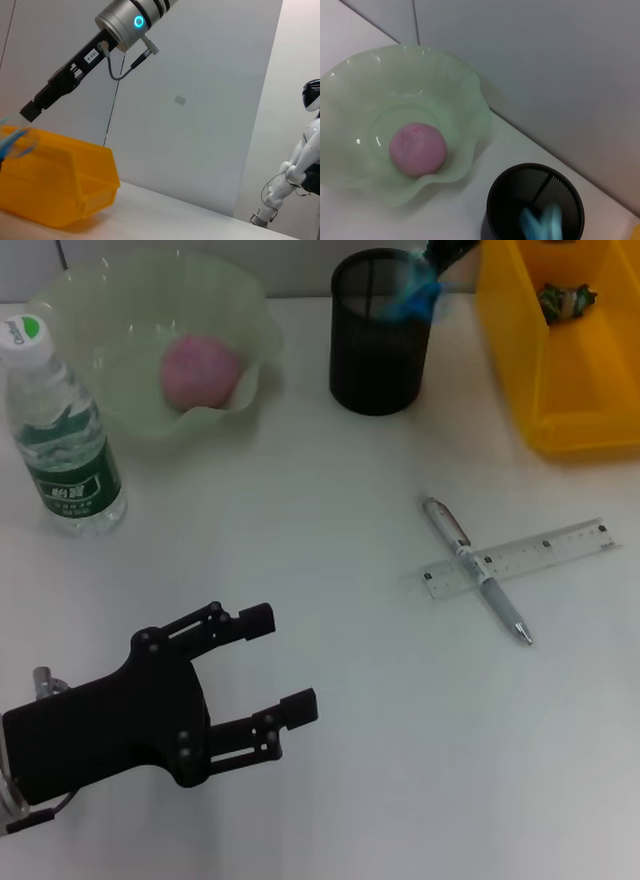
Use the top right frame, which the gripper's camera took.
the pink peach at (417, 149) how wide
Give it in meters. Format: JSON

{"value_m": 0.066}

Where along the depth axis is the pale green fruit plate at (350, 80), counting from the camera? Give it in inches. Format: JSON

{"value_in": 15.5}

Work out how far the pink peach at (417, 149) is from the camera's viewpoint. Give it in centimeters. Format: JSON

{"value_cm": 34.0}

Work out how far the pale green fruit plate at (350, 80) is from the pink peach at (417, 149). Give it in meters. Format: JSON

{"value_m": 0.139}

